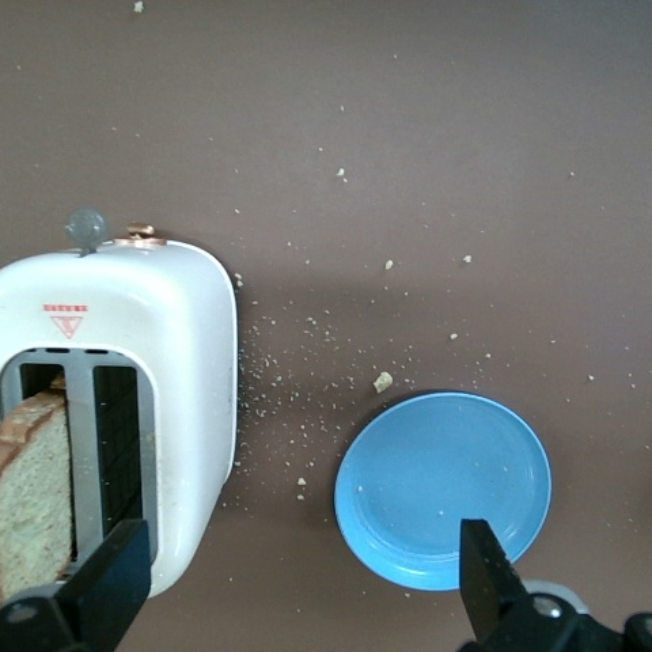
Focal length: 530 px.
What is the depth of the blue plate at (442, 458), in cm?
48.3
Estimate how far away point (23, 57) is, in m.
0.41
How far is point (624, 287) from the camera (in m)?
0.47
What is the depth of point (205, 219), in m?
0.44
